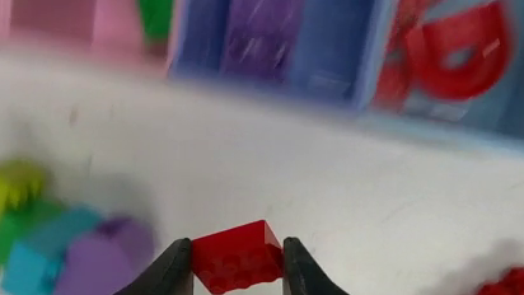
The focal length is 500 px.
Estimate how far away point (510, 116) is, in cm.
22.7
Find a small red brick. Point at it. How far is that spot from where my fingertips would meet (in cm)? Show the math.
Where the fingertips would meet: pixel (239, 249), depth ≈ 14.9 cm
Small red brick: pixel (235, 253), depth ≈ 13.8 cm
Ahead = object depth - fingertip depth = 13.8 - 14.9 = -1.1 cm
Right of the fingertips ≈ -0.1 cm
Down from the fingertips ≈ 0.0 cm
Distance = √(ahead² + right² + down²) = √((-1.1)² + (-0.1)² + 0.0²) = 1.1 cm
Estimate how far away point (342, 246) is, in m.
0.276
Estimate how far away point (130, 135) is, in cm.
28.2
